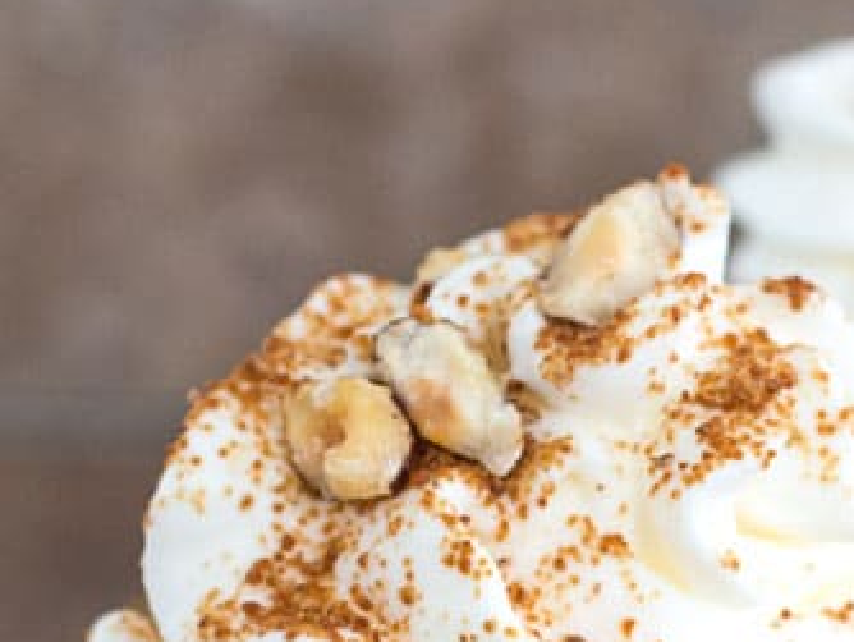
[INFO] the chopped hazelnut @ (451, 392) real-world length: 0.016 meters
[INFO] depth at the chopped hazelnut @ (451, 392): 0.454 meters
